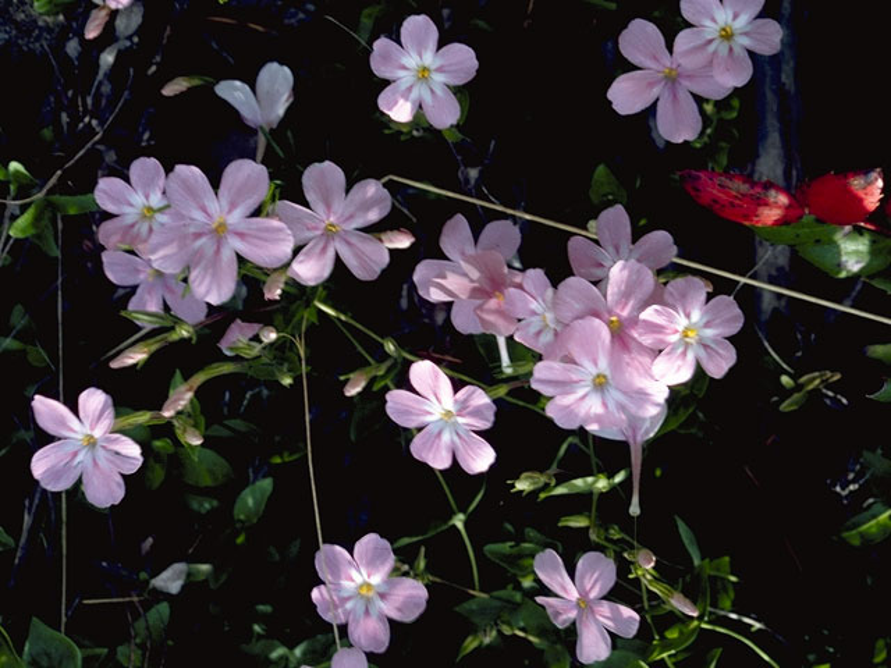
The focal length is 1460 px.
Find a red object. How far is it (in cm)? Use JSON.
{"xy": [742, 198], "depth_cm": 29.7}
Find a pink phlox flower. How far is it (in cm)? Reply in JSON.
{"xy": [217, 228], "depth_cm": 29.3}
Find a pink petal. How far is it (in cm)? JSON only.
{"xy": [677, 114], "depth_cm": 31.2}
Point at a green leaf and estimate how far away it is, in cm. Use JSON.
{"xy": [205, 468], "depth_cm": 33.8}
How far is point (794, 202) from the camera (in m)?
0.299
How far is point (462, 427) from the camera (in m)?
0.312
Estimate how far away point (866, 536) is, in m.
0.326
